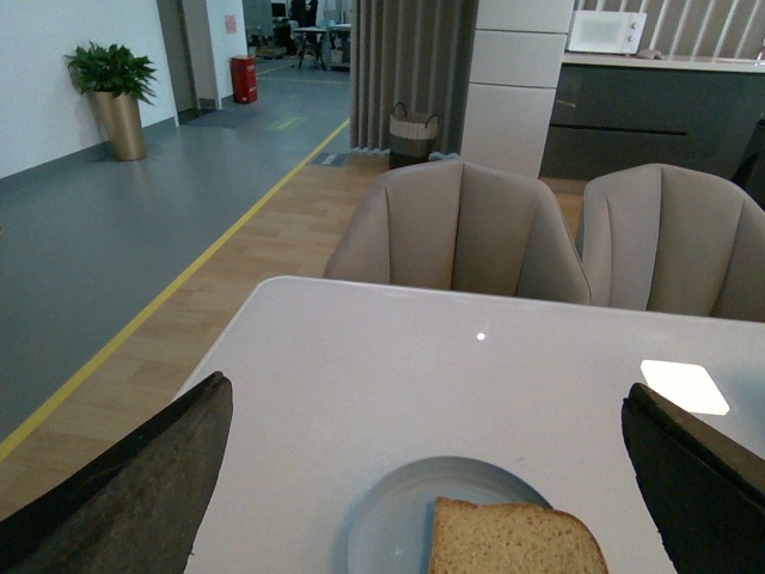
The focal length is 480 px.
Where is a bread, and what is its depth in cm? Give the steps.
Position in the image: (516, 542)
Opposite edges: (433, 535), (593, 535)
Size in pixels = 593 - 433 = 160 px
Real size ≈ 13.3 cm
Distance from the camera = focal length · real size / size in pixels = 480 · 13.3 / 160 = 39.9 cm
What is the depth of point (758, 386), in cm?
65.9
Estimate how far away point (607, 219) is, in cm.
84.2
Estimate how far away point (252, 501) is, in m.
0.469
